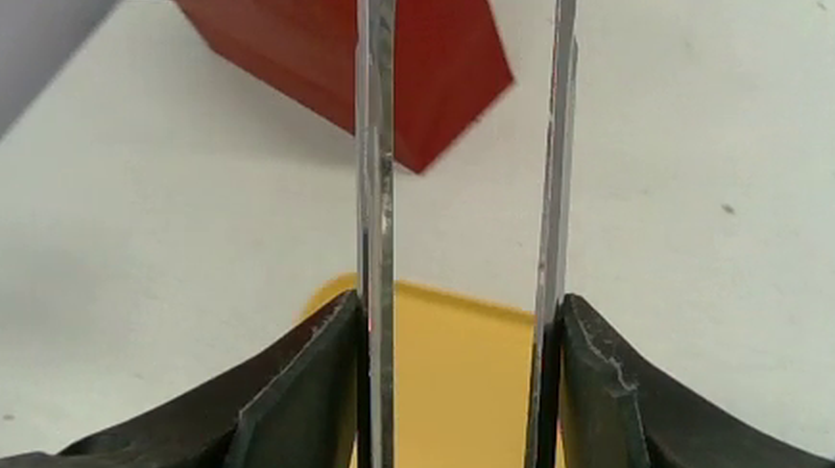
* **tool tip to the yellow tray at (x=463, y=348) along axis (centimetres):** 16
